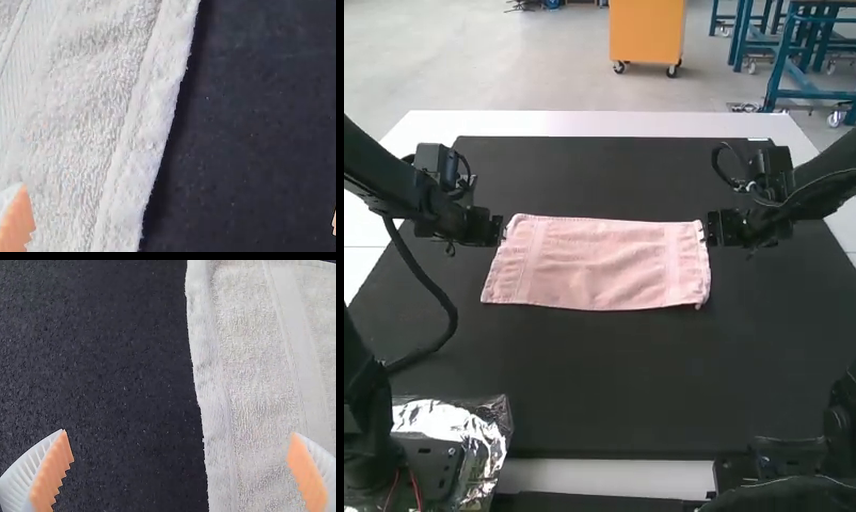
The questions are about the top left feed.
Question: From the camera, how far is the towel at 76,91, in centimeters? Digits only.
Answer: 18.3

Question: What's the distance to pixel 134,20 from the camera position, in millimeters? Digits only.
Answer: 189

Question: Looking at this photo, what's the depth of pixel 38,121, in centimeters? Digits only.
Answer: 18.1

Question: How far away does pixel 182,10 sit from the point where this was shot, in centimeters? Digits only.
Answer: 18.7

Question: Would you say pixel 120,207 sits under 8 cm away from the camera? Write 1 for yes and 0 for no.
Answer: 0

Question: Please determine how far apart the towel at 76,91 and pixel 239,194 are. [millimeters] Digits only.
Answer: 84

